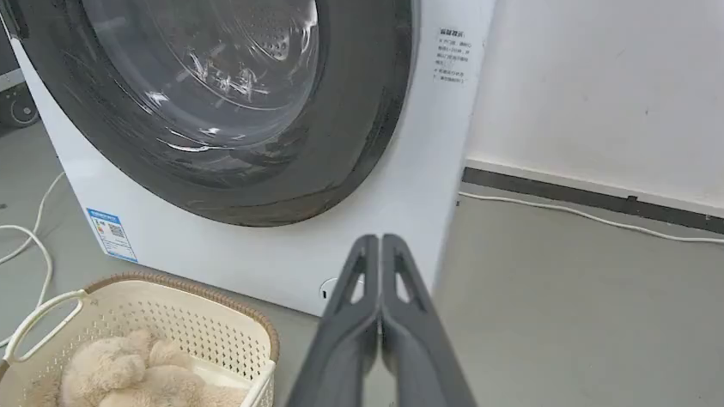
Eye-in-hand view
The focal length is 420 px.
Quick check: how far is the surface at (37,181) from the door at pixel (200,56)?
A) 1.659 metres
B) 0.804 metres
B
Looking at this photo, would you say the surface at (653,79) is nearer to the camera than the door at pixel (200,56)?
A) No
B) Yes
A
whether the surface at (262,402) is farther from the viewer than the surface at (234,351)
A) Yes
B) No
B
From the camera's point of view, how much farther is the surface at (608,239) than the surface at (10,360)?
A) 0.931 metres
B) 0.446 metres
B
